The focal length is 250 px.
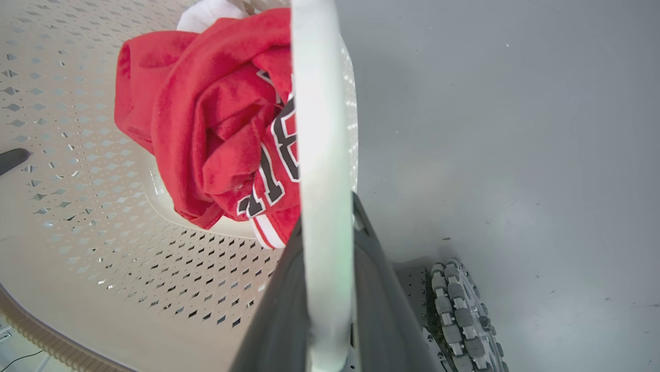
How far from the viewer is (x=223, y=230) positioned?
0.295 metres
